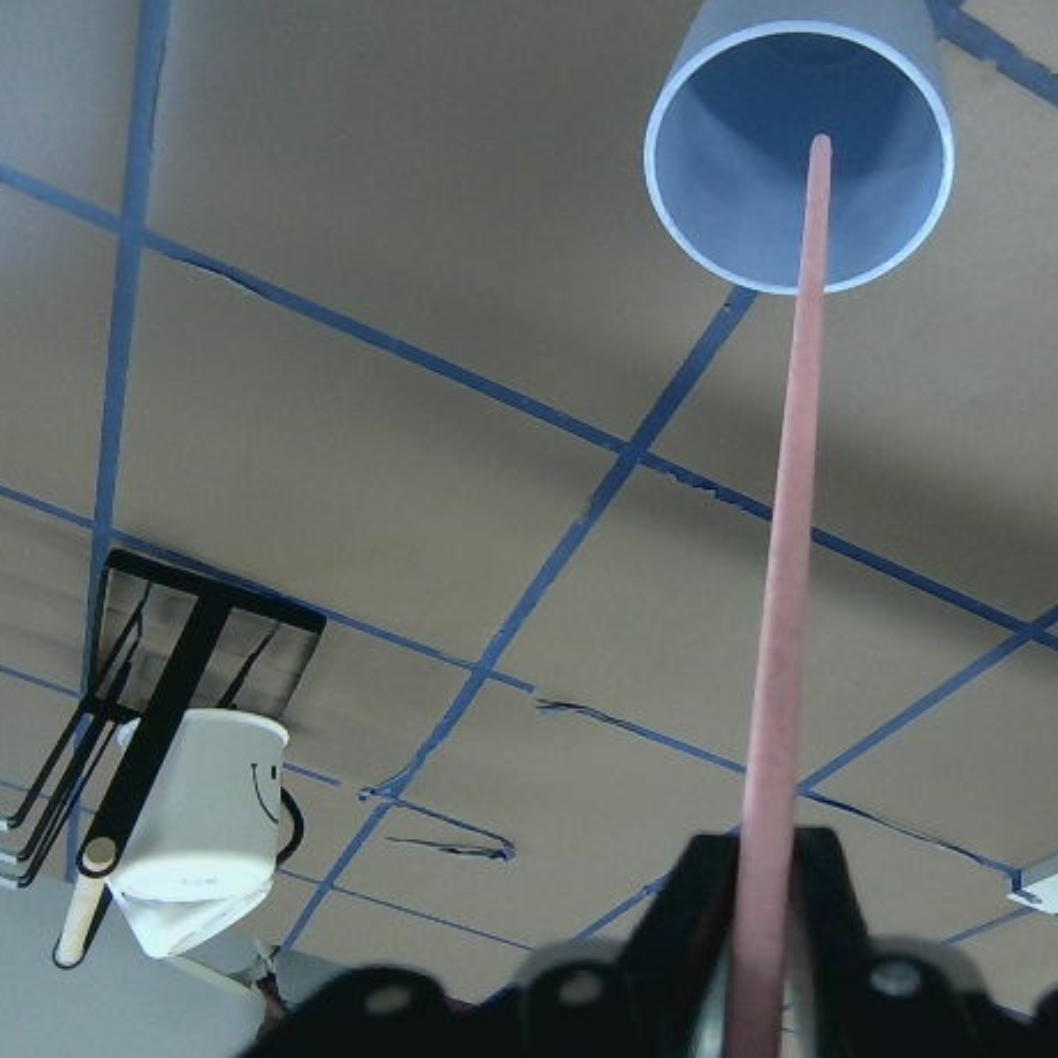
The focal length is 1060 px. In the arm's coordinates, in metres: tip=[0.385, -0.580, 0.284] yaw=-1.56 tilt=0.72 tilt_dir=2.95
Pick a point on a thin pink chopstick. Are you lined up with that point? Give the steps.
Thin pink chopstick: pixel (785, 530)
Where the gripper would land if lowered vertically: (837, 183)
Gap right in the image ≈ -0.001 m
Gap up in the image ≈ 0.020 m, after correcting for the viewing angle (in raw pixels, the point is below the landing spot)
Image right, in the arm's axes = (cos(yaw), sin(yaw)) = (cos(-1.56), sin(-1.56)) = (0.011, -1.000)
Image up, in the arm's axes = (-sin(yaw), cos(yaw)) = (1.000, 0.011)
Move = gap right * image right + gap up * image up = -0.001 * (0.011, -1.000) + 0.020 * (1.000, 0.011) = (0.020, 0.001) m
Goal = tip + move = (0.385, -0.580) + (0.020, 0.001) = (0.405, -0.579) m
Distance to move = sqrt(0.020^2 + 0.001^2) = 0.02002 m
Lined up (within 0.02 m)? 0.02002 >= 0.02, so no
